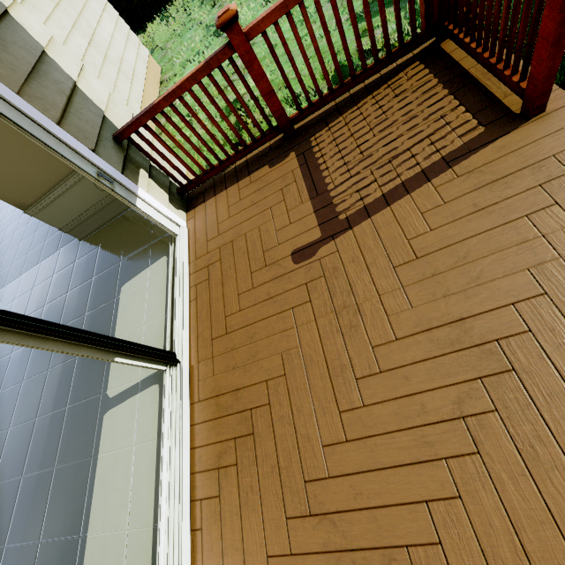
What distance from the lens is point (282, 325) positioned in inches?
77.3

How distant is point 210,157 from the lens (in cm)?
403

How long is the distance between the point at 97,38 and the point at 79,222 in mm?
3541

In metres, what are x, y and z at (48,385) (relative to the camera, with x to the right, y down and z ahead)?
(-2.51, 1.10, 3.03)

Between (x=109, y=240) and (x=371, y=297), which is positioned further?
(x=109, y=240)

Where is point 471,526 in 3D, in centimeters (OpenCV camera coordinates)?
(78, 101, 117)

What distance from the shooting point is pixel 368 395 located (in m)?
1.54

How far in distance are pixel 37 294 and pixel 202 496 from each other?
4.01 m

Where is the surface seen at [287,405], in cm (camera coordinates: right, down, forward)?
(3, 75, 173)

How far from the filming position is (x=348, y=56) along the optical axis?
2.30 m

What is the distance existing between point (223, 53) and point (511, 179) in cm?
215

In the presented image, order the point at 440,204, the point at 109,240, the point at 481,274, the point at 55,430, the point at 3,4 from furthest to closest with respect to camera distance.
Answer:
the point at 109,240 → the point at 55,430 → the point at 3,4 → the point at 440,204 → the point at 481,274

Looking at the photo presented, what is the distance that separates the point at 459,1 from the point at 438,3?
234 millimetres

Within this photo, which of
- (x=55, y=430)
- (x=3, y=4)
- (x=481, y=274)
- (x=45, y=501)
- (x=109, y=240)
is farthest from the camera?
(x=109, y=240)

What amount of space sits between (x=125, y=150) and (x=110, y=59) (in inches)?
154

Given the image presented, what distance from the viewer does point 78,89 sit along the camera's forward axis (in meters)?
2.37

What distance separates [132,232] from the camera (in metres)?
3.48

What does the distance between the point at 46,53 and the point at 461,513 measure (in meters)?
3.93

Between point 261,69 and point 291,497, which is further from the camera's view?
point 261,69

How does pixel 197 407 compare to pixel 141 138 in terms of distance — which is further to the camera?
pixel 141 138

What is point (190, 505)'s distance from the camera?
177 cm

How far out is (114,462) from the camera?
2.19 meters

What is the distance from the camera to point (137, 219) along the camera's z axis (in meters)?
3.56
